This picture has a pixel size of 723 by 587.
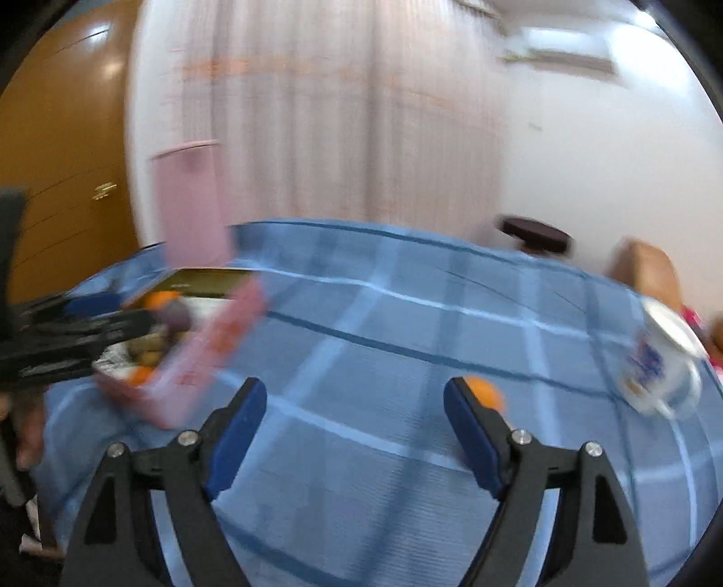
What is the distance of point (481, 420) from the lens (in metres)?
0.08

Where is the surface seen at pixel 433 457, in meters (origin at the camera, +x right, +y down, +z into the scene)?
(0.056, 0.103, 0.167)

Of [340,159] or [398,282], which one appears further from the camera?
[340,159]

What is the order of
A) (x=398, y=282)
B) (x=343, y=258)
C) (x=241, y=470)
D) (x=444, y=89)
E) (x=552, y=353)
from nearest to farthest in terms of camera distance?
(x=241, y=470)
(x=552, y=353)
(x=398, y=282)
(x=343, y=258)
(x=444, y=89)

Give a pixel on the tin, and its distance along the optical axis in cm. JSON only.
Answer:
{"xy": [217, 342], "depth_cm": 23.0}

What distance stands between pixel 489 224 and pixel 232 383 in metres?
2.59

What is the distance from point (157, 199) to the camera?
0.35 metres

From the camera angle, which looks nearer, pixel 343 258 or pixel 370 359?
pixel 370 359

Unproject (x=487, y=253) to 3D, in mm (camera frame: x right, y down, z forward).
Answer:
(199, -83, 368)

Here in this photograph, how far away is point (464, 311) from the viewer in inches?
12.91

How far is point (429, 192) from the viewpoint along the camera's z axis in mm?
1636

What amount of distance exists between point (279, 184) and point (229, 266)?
2.410 ft

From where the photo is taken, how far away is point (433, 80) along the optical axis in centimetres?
122.7

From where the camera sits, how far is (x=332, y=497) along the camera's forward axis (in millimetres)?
143

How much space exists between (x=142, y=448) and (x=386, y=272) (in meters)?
0.36

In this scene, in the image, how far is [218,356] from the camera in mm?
233

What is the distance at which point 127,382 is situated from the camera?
0.15 m

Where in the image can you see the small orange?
(483,393)

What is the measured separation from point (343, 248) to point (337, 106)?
1.03 meters
